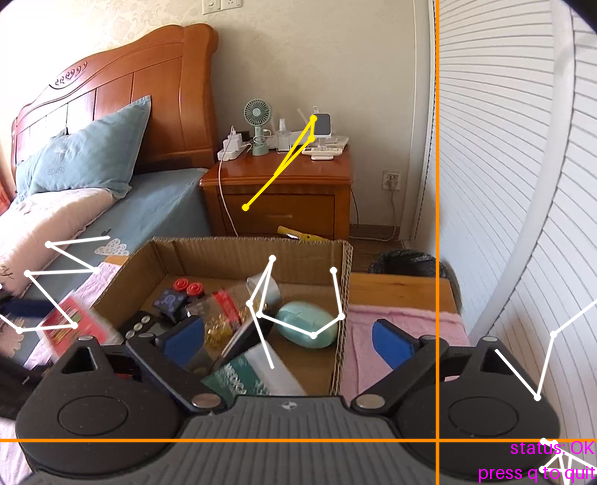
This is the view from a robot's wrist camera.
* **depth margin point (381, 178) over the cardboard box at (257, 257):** 82.8 cm
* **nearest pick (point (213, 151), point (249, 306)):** point (249, 306)
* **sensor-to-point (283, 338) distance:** 25.9 cm
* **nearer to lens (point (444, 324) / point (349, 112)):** point (444, 324)
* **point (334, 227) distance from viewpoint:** 88.2 cm
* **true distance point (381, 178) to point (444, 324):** 99.0 cm
